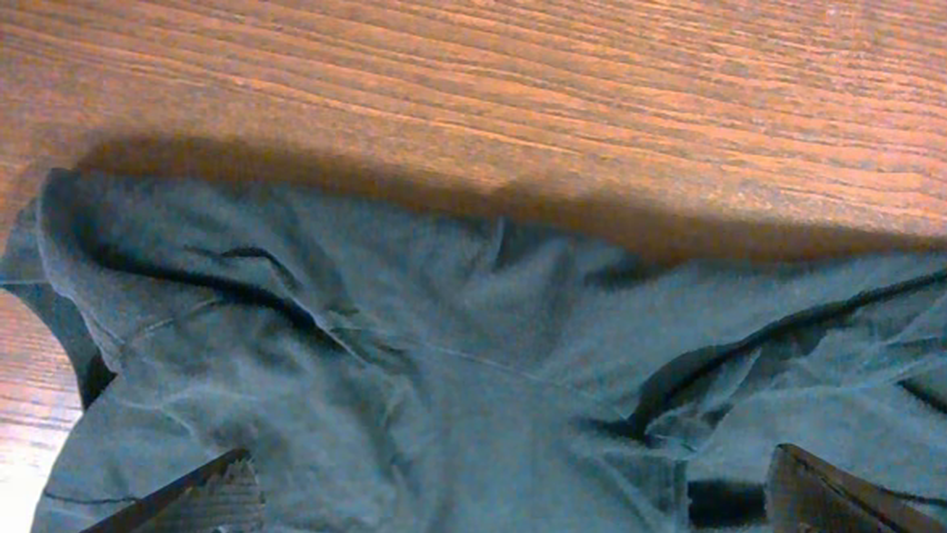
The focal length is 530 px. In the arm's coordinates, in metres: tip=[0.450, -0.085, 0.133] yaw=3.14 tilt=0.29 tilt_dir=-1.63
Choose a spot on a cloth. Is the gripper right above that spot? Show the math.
Cloth: pixel (484, 372)
Going straight down, the gripper lands at: (510, 325)
Error right in the image: about -0.011 m
Error up in the image: about -0.022 m
Image right, in the arm's axes = (cos(yaw), sin(yaw)) = (cos(3.14), sin(3.14)) = (-1.000, 0.002)
Image up, in the arm's axes = (-sin(yaw), cos(yaw)) = (-0.002, -1.000)
Move = error right * image right + error up * image up = -0.011 * (-1.000, 0.002) + (-0.022) * (-0.002, -1.000) = (0.011, 0.022) m
Goal = tip + move = (0.450, -0.085) + (0.011, 0.022) = (0.461, -0.063) m
Distance to move = sqrt(0.011^2 + 0.022^2) = 0.025 m
Lined up (within 0.02 m)? 0.025 >= 0.02, so no
